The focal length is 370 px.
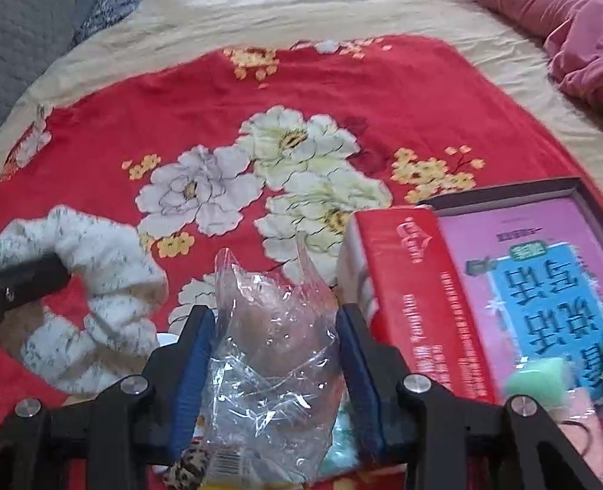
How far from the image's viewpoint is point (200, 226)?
38.3cm

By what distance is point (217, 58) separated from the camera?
1.861 ft

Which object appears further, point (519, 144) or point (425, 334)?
point (519, 144)

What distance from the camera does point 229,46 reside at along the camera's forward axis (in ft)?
2.30

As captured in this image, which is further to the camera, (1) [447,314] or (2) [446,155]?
(2) [446,155]

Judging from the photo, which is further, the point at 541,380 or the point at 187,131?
the point at 187,131

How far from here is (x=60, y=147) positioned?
0.52 m

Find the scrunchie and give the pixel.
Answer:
(89, 273)

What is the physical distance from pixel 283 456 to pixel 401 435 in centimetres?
5.0

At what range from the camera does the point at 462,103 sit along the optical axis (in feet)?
1.60

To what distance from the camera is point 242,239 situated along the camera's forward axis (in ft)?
1.18

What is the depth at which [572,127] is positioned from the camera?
1.487ft

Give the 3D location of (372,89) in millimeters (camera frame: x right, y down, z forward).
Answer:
(113, -238, 524)

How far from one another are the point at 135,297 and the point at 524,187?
378 millimetres

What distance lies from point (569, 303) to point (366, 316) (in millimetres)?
225

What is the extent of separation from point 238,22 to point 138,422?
96.2 centimetres

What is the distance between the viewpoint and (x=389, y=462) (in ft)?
0.23

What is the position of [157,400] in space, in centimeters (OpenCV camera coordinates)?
(-3.3, 3.7, 7.7)
